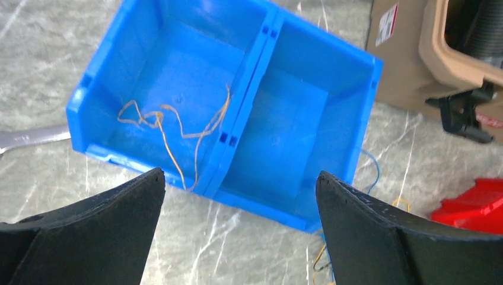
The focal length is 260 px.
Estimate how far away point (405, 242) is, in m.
0.064
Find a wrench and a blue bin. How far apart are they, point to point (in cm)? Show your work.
Wrench: at (51, 133), depth ≈ 33.3 cm
Blue bin: at (180, 48), depth ≈ 37.7 cm
Gap across the image ≈ 20.3 cm
Depth gap = 37.7 − 33.3 = 4.4 cm
Distance = √(gap across the image² + depth gap²) = √(20.3² + 4.4²) = 20.8 cm
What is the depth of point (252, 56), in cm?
28.5
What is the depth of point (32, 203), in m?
0.322
